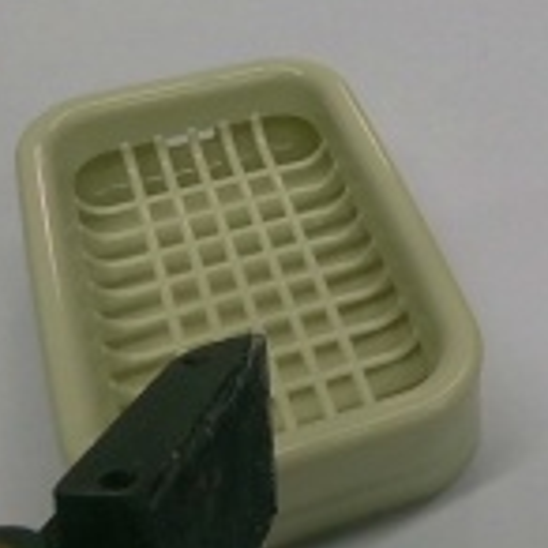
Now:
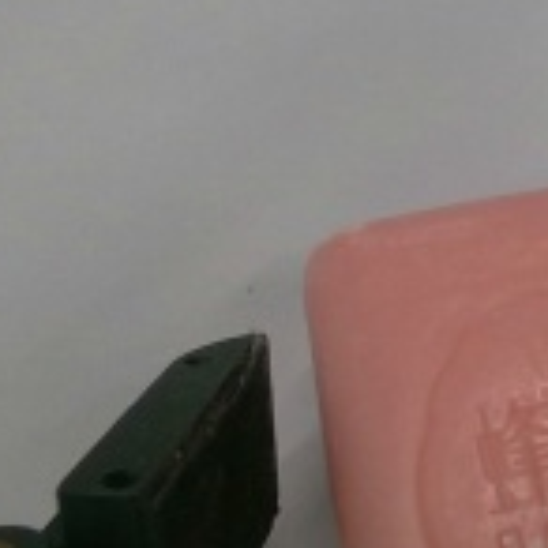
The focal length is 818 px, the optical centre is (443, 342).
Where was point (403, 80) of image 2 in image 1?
out of view
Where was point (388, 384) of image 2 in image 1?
out of view
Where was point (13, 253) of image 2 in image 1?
out of view
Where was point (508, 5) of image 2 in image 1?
out of view
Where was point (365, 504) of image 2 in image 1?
out of view
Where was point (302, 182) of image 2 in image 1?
out of view
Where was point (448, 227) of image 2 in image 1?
out of view
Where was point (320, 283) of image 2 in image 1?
out of view
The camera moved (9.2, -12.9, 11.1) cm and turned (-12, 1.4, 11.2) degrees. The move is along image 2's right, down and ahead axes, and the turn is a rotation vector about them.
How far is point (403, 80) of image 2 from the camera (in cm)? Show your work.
Same point in image 1: out of view, so can't triangulate
Estimated depth ≈ 14.7 cm
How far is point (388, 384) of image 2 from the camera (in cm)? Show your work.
Same point in image 1: out of view, so can't triangulate
Estimated depth ≈ 9.4 cm
